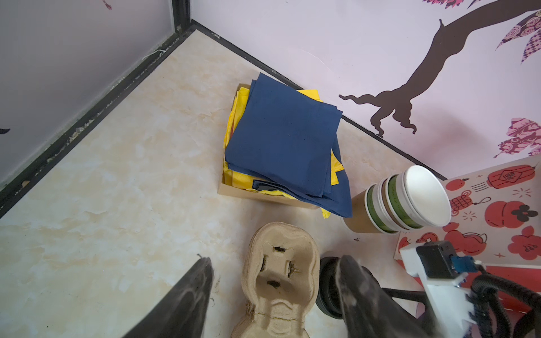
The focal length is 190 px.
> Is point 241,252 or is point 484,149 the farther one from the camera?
Point 484,149
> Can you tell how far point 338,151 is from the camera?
412 millimeters
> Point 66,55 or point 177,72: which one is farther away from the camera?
Point 177,72
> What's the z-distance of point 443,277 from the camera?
198 millimeters
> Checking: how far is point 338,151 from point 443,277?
255 millimeters
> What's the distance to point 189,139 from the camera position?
364 millimeters
